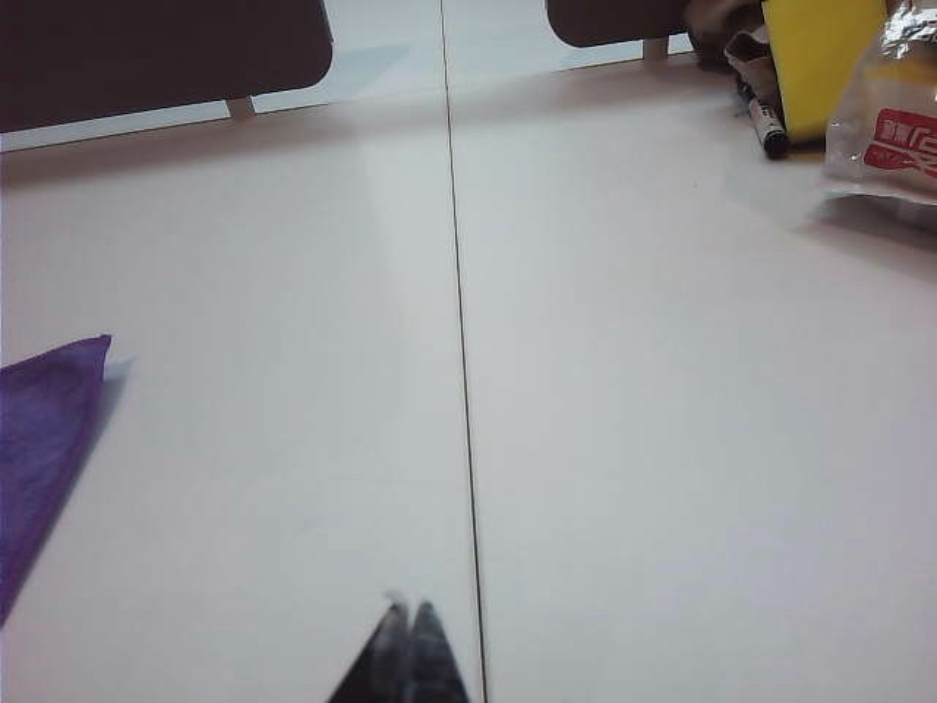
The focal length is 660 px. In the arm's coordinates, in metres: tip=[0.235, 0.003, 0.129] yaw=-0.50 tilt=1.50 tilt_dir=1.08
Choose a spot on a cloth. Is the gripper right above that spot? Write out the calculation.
Cloth: pixel (50, 391)
Spot straight below the gripper: below the picture
Offset right in the picture ~ -0.226 m
Offset up in the picture ~ 0.199 m
Picture right, in the arm's axes = (cos(yaw), sin(yaw)) = (cos(-0.50), sin(-0.50)) = (0.878, -0.479)
Picture up, in the arm's axes = (-sin(yaw), cos(yaw)) = (0.479, 0.878)
Move = offset right * picture right + offset up * picture up = -0.226 * (0.878, -0.479) + 0.199 * (0.479, 0.878) = (-0.103, 0.283) m
Goal = tip + move = (0.235, 0.003) + (-0.103, 0.283) = (0.132, 0.286) m
Length of the move = sqrt((-0.103)**2 + 0.283**2) = 0.301 m
Lined up (within 0.02 m)? 0.301 >= 0.02, so no
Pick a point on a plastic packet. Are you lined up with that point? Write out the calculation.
Plastic packet: pixel (883, 125)
Spot straight below the gripper: below the picture
Offset right in the picture ~ 0.205 m
Offset up in the picture ~ 0.296 m
Picture right, in the arm's axes = (cos(yaw), sin(yaw)) = (cos(-0.50), sin(-0.50)) = (0.878, -0.479)
Picture up, in the arm's axes = (-sin(yaw), cos(yaw)) = (0.479, 0.878)
Move = offset right * picture right + offset up * picture up = 0.205 * (0.878, -0.479) + 0.296 * (0.479, 0.878) = (0.322, 0.162) m
Goal = tip + move = (0.235, 0.003) + (0.322, 0.162) = (0.557, 0.165) m
Length of the move = sqrt(0.322**2 + 0.162**2) = 0.360 m
Lined up (within 0.02 m)? 0.360 >= 0.02, so no
